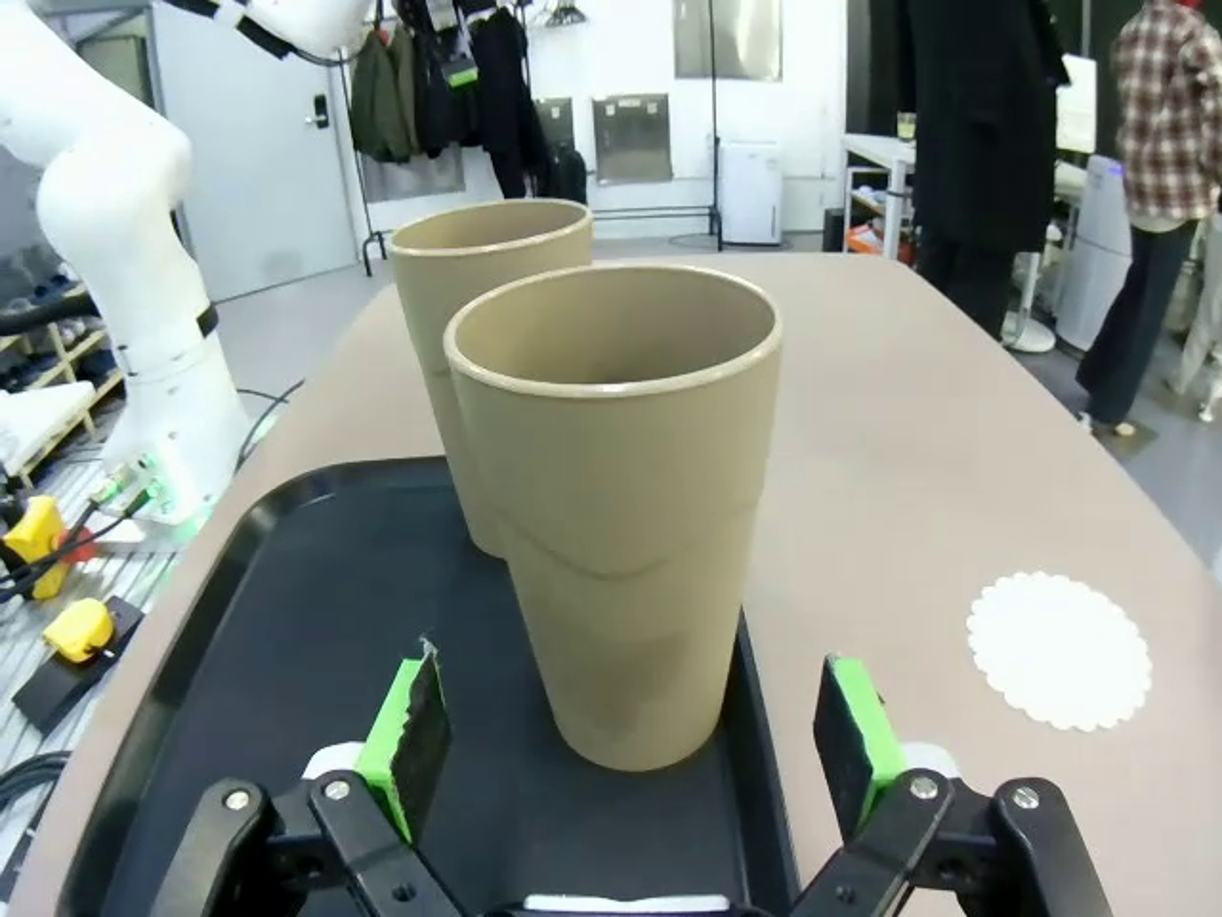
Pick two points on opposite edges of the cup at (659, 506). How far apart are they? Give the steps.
True size ≈ 7.0 cm
Opposite edges: (503, 548), (762, 479)
Size in pixels = √((762 - 503)² + (548 - 479)²) = 268 px
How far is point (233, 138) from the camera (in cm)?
320.8
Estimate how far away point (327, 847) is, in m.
0.090
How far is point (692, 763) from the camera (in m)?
0.236
